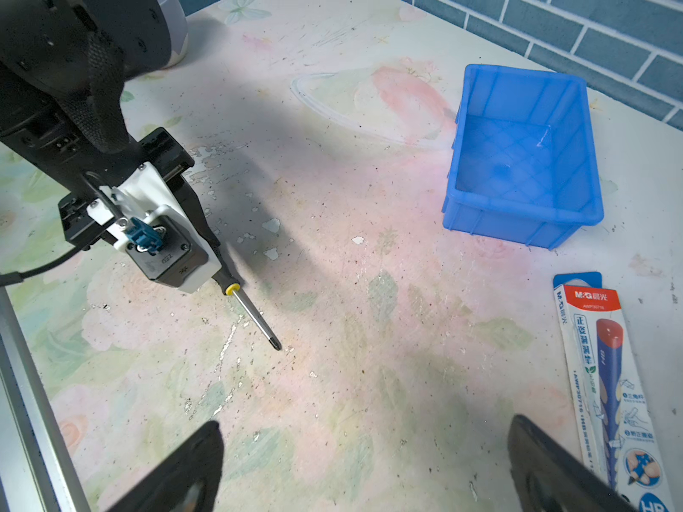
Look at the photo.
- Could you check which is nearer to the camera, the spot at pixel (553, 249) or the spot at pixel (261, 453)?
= spot at pixel (261, 453)
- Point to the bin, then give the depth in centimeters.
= (519, 225), 27.5 cm
